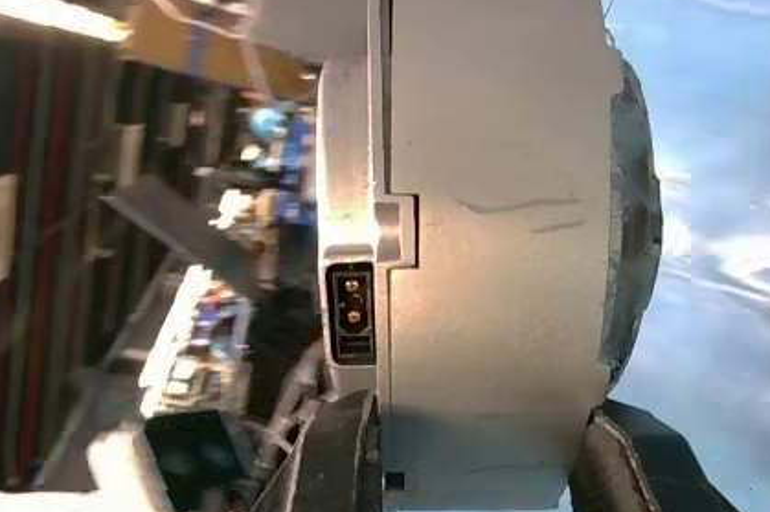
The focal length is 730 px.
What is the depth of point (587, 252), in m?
0.082
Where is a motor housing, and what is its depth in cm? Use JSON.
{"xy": [489, 215], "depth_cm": 8.2}
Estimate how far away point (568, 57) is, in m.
0.086
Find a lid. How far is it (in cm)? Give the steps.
Position in the image: (634, 178)
Opposite edges: (629, 359), (639, 86)
Span in the image = sqrt((639 - 629)**2 + (359 - 86)**2) = 273 px
Actual span ~ 3.3 cm
Distance = focal length * actual span / span in the image = 730 * 3.3 / 273 = 8.8 cm
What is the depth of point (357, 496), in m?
0.073
